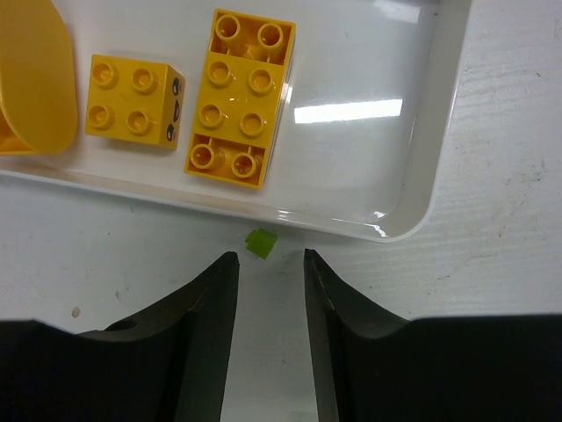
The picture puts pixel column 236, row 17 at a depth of 12.8 cm.
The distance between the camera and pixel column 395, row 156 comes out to 14.9 cm.
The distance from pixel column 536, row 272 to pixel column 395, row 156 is 8.1 cm.
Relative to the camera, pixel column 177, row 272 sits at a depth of 16.4 cm.
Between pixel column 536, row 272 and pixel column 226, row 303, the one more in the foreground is pixel column 226, row 303.
